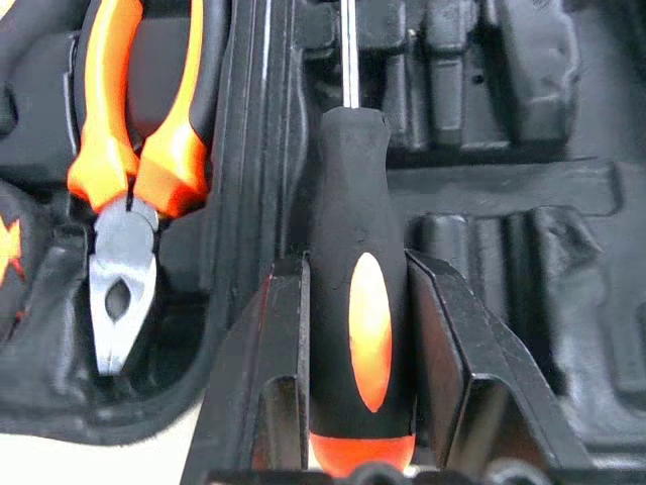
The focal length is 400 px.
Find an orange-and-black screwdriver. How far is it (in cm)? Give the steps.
Pixel: (357, 302)
Endpoints: (312, 237), (402, 237)
Size in pixels = 402 - 312 = 90 px
True size ~ 1.9 cm
Depth = focal length * true size / size in pixels = 400 * 1.9 / 90 = 8.4 cm
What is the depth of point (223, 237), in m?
0.100
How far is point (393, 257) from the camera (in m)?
0.081
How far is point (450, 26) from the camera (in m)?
0.114
